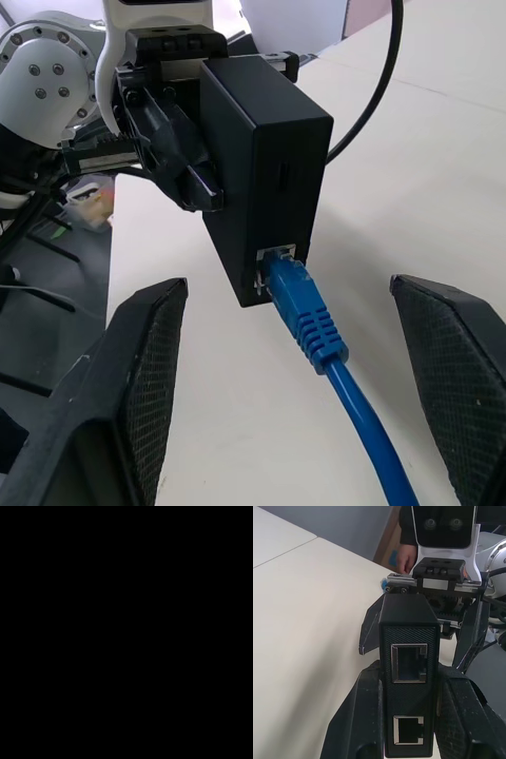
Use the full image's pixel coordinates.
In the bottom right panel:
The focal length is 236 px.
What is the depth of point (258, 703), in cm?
21.8
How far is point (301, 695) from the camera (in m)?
0.246
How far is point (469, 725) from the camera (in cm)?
6.0
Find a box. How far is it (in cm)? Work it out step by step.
Pixel: (408, 684)
Edge pixels: (381, 676), (435, 676)
Span in the image = 435 - 381 = 54 px
Physical span ≈ 1.9 cm
Depth = focal length · physical span / span in the image = 236 · 1.9 / 54 = 8.3 cm
